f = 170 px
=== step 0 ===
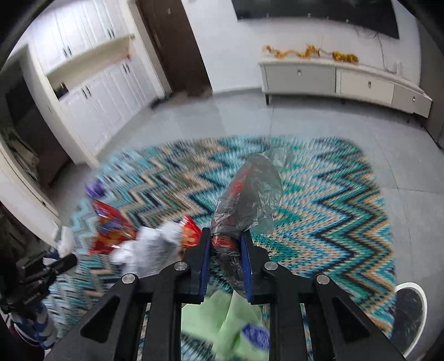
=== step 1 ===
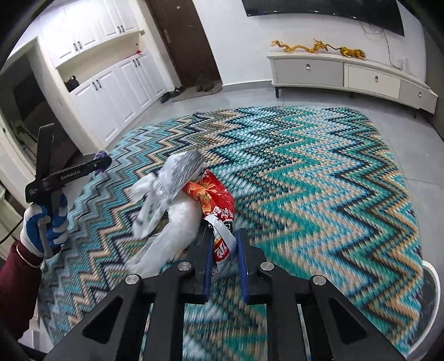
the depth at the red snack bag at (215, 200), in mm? 132 millimetres.
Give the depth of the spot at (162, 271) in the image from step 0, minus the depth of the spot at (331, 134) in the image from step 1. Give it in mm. -124 millimetres.
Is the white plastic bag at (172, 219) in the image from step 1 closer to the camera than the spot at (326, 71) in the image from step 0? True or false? True.
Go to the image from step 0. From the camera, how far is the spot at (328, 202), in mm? 173 millimetres.
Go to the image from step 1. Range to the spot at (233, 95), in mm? 1639 millimetres.
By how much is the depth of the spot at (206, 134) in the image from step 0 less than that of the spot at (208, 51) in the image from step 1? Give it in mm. 514 millimetres.
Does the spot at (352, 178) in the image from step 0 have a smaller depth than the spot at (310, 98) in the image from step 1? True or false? True.
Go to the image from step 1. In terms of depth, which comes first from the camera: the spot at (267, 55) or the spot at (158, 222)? The spot at (158, 222).
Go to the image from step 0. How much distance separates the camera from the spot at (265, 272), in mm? 74 millimetres.
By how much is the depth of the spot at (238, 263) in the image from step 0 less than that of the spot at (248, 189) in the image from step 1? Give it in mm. 73 millimetres.
